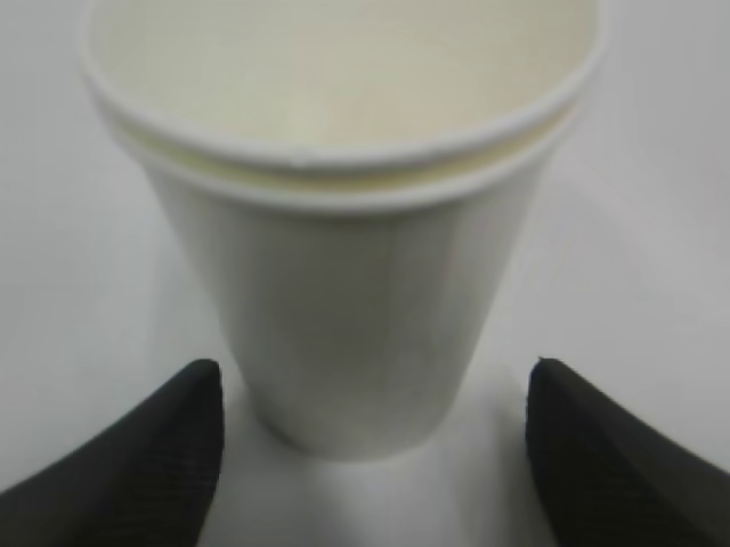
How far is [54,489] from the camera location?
0.242 ft

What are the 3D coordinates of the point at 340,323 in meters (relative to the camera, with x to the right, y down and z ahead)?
(-0.004, 0.010, 0.084)

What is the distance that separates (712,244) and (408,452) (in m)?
0.114

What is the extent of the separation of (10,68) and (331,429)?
233 mm

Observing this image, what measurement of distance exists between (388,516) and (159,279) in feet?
0.297

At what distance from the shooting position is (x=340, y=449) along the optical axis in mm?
121

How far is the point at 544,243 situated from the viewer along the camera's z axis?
17.0 centimetres

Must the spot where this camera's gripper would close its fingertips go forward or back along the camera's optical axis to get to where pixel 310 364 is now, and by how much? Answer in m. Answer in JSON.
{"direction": "back", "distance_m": 0.027}

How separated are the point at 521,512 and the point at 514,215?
90mm

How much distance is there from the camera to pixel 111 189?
18.9 centimetres

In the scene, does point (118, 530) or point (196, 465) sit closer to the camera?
point (118, 530)

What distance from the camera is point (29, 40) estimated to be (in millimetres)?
269

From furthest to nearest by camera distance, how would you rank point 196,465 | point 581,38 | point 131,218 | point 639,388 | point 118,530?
point 581,38, point 131,218, point 639,388, point 196,465, point 118,530

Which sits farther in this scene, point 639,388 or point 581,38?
point 581,38

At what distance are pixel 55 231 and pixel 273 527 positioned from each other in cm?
11.6

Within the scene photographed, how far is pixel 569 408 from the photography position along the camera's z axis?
9.7 cm

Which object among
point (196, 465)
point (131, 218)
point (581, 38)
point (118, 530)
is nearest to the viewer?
point (118, 530)

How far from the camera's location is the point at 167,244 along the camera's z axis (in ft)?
0.559

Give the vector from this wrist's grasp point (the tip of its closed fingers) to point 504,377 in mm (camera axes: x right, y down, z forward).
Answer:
(32, -2, 17)

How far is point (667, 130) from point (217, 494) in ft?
0.645

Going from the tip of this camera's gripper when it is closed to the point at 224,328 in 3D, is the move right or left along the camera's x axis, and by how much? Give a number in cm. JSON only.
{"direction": "left", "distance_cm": 3.8}

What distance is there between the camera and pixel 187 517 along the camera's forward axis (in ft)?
0.331

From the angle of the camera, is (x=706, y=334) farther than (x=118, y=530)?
Yes

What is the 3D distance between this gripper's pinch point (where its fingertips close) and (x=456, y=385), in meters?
0.023

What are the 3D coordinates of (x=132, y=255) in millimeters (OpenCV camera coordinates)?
(-69, 0, 167)

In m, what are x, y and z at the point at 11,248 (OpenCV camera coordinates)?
(-0.106, -0.002, 0.170)

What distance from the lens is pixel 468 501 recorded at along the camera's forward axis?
0.117 metres
